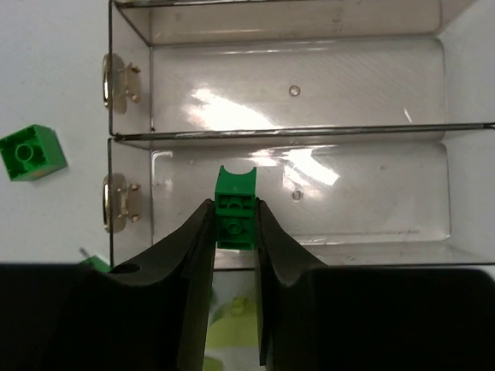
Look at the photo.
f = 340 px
Robot, is the small dark green lego located at 32,153 under 13 centimeters from your finger tips? True or false?
Answer: false
